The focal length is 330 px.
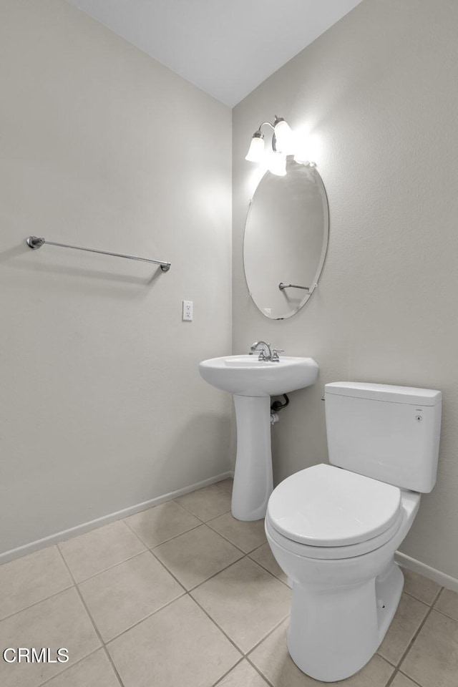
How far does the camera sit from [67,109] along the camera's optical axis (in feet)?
4.57

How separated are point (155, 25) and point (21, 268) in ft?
4.11

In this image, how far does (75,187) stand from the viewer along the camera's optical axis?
141 cm

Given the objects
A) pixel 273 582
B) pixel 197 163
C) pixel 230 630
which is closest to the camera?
pixel 230 630

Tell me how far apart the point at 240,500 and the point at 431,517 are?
77cm

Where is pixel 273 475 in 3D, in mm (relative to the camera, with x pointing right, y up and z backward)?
(227, -682, -1721)

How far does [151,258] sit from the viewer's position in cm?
166

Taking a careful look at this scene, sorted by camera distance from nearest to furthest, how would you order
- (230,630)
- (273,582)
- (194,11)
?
1. (230,630)
2. (273,582)
3. (194,11)

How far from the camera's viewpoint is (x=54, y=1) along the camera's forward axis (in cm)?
136

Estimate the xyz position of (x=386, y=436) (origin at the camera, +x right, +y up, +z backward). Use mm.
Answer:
(535, -317, -1130)

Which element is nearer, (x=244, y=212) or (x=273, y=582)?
(x=273, y=582)

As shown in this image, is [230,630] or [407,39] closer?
[230,630]

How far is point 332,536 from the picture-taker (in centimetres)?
77

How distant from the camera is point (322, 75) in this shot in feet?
4.97

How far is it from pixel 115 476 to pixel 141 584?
502mm

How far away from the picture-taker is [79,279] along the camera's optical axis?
4.71ft

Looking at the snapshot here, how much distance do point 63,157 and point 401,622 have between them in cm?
207

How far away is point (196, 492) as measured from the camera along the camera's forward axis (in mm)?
1831

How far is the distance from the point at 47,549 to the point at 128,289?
1.15 meters

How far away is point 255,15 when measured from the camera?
1.46 metres

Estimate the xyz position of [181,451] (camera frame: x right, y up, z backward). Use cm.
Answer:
(-26, -58, -180)

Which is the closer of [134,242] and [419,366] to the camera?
[419,366]

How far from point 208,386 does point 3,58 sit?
1.64 m
